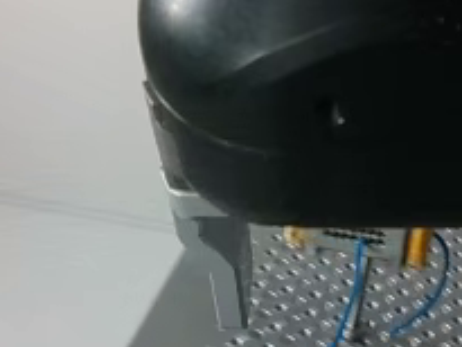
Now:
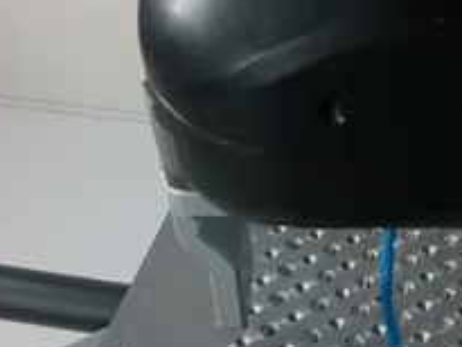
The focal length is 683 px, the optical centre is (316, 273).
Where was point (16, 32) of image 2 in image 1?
out of view
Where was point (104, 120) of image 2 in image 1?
[73, 218]
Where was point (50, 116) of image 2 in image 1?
[19, 211]
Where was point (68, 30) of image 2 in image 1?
[45, 134]
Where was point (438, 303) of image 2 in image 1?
out of view
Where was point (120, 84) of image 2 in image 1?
[91, 186]
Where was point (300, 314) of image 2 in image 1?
out of view
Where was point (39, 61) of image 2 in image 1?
[14, 161]
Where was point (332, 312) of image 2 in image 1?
out of view
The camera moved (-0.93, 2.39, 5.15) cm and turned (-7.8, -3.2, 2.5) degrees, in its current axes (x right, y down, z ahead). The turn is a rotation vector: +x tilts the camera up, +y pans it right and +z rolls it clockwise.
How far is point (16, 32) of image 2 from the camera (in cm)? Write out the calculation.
Same point in image 1: out of view, so can't triangulate
Estimated depth ~ 151.3 cm
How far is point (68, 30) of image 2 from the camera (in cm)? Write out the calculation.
Same point in image 1: (45, 134)
Lens distortion: small
Corrected for the turn = (45, 134) rotated by (7.8, 3.2, -2.5) degrees = (71, 49)
Parallax in y = 49 - 30 = 19 px
Pixels from centre = 49 - 273 = -224 px
Depth = (focal length * move down - pixels from centre * move ahead) / parallax = (683 * 2.39 - (-224) * 5.15) / 19 = (1632.37 - (-1153.6)) / 19 = 2785.97 / 19 = 146.6 cm
